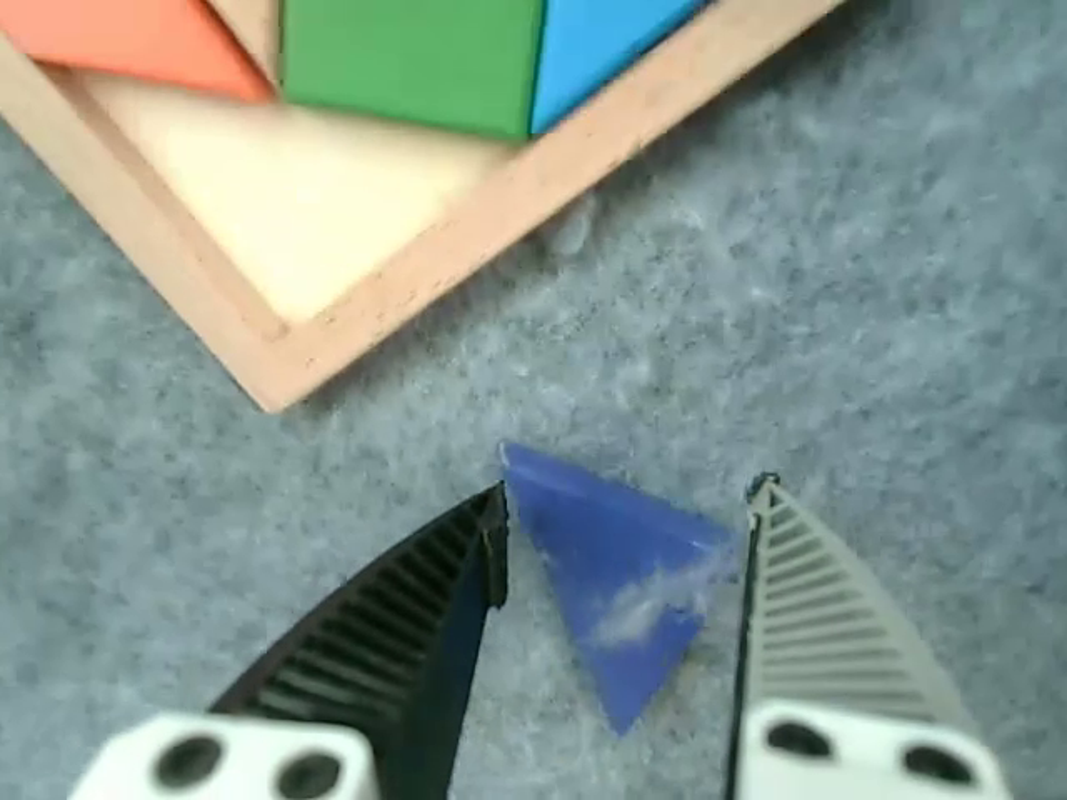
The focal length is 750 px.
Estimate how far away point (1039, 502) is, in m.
0.13
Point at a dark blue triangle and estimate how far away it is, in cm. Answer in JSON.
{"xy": [584, 537], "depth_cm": 13.1}
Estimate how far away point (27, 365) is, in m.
0.14
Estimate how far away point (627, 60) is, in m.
0.10
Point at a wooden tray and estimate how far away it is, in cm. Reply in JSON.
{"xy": [297, 232], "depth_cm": 12.1}
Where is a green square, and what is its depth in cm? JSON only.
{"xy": [435, 62], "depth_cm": 10.4}
